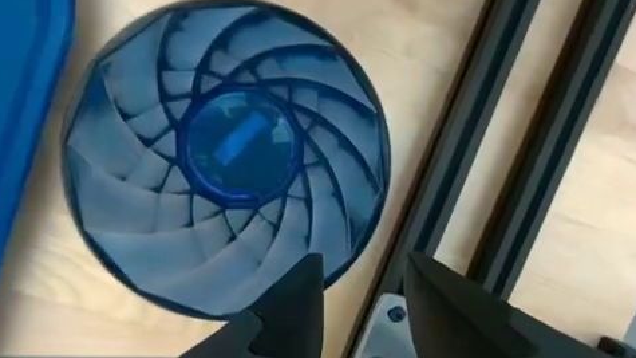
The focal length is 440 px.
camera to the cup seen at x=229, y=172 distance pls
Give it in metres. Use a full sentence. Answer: The cup seen at x=229, y=172 sits 0.122 m from the camera.
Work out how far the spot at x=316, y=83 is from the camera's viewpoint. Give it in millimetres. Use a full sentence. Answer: In this image, the depth of the spot at x=316, y=83 is roughly 126 mm.
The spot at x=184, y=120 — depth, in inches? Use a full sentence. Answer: The distance between the lens and the spot at x=184, y=120 is 4.6 in.
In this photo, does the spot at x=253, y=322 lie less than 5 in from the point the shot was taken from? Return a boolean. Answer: True
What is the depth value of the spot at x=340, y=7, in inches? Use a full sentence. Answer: The spot at x=340, y=7 has a depth from the camera of 9.1 in.
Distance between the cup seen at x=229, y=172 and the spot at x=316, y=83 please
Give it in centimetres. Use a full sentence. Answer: The real-world distance between the cup seen at x=229, y=172 and the spot at x=316, y=83 is approximately 3.6 cm.
